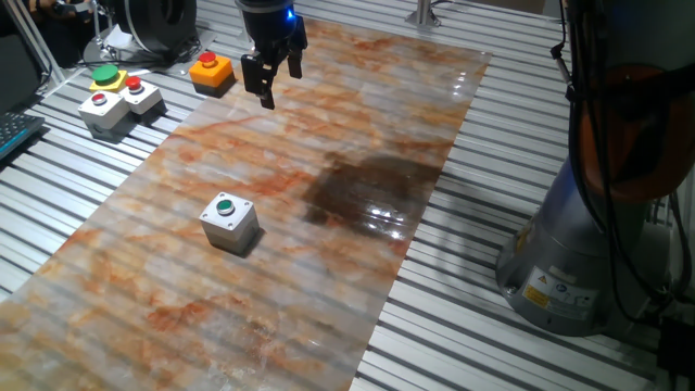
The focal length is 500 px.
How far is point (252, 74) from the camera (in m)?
0.736
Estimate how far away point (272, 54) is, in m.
0.753
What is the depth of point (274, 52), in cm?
75.7
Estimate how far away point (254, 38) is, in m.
0.731
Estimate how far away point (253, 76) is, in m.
0.738
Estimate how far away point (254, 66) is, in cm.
72.5
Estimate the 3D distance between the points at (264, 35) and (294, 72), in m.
0.141
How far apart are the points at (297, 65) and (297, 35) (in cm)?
5.0
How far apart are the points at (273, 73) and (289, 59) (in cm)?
9.1
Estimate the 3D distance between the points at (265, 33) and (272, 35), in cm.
1.0
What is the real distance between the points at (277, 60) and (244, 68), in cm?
5.4
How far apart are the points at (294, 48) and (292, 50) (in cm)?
0.7
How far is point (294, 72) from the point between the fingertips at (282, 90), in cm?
4.4
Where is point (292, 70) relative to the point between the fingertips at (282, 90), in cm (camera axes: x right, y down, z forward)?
1.5, -3.9, 1.7
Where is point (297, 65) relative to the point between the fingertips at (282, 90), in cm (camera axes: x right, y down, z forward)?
2.3, -4.3, 0.5
